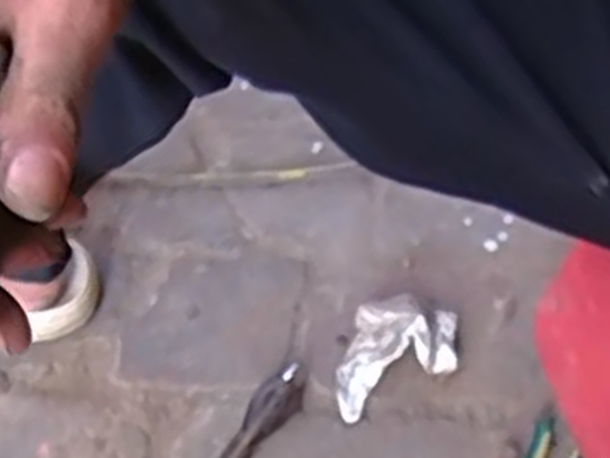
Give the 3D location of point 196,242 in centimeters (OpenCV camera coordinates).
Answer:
(-9.2, 1.1, 87.2)

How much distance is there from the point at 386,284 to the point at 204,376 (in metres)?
0.170

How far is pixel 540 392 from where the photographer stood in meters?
0.821

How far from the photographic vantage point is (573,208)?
545mm

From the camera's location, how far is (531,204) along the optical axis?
1.802 ft

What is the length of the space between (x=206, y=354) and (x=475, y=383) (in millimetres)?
215

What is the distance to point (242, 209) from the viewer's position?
2.914 ft

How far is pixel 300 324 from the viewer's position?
84.0 cm

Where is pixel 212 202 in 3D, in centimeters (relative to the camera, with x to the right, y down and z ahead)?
(-8.0, -2.2, 88.9)

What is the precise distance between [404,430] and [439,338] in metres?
0.077

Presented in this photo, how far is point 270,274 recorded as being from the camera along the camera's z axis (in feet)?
2.827

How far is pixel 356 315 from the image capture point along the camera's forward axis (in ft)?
2.708

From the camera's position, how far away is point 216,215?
2.902 feet

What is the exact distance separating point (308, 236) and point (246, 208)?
0.060 metres

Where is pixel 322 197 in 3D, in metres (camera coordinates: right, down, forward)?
(0.015, -0.027, 0.891)

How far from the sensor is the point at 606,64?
0.520 metres

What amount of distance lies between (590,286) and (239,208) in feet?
1.092

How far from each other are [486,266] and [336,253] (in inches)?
4.98
